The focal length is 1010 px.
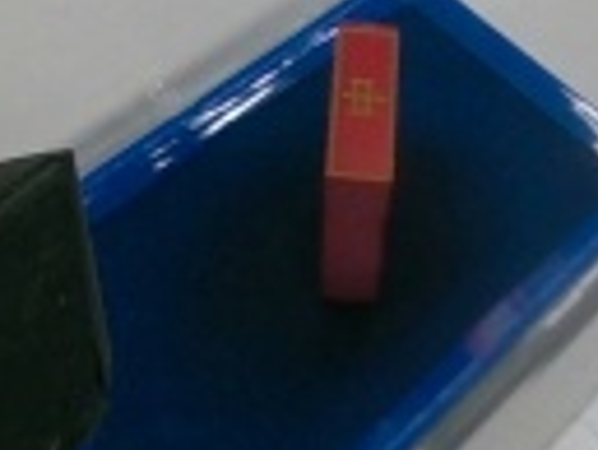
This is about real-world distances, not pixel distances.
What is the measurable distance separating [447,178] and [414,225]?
14 millimetres

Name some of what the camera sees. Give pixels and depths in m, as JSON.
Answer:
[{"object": "open case", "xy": [243, 424], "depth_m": 0.183}, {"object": "small red block", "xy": [359, 160], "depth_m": 0.163}]

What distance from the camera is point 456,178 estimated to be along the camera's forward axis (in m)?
0.211

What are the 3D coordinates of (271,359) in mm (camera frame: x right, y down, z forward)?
(-4, 25, 190)

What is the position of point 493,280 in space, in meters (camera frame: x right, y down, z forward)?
(0.039, 0.011, 0.198)

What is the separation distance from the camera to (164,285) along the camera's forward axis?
198 mm

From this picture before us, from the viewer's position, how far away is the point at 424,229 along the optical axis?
0.205m

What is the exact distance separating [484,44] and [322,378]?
3.51 inches

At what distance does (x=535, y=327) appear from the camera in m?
0.193

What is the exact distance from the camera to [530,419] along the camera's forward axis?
0.648ft

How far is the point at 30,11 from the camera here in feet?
0.822

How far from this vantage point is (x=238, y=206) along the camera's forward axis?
20.7cm

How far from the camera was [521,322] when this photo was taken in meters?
0.193
